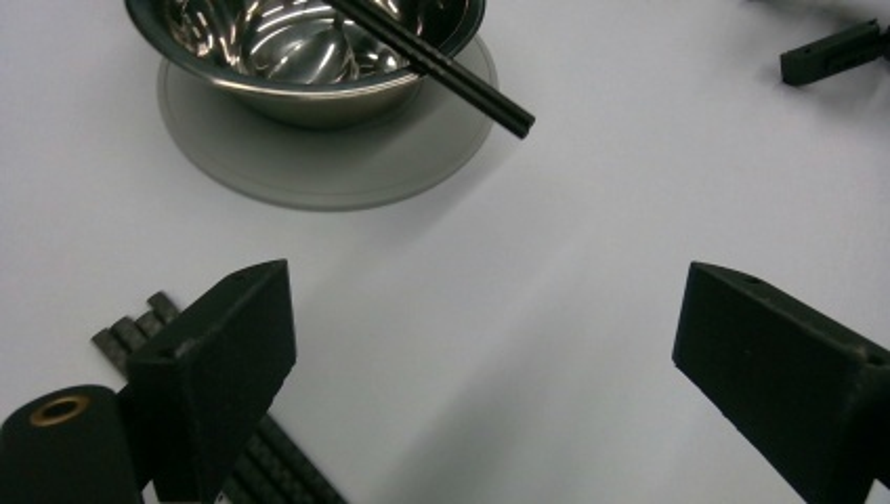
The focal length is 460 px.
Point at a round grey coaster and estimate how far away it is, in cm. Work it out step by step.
Position in the image: (362, 166)
Opposite edges: (169, 131), (477, 150)
Size in the image = √((477 − 169)² + (150 − 131)²) = 309 px
Actual size ≈ 13.4 cm
Depth = focal length × actual size ÷ size in the image = 460 × 13.4 ÷ 309 = 19.9 cm
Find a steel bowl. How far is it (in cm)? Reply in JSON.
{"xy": [202, 32], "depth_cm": 19.4}
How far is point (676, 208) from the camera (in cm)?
21.2
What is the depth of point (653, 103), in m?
0.24
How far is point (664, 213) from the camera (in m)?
0.21
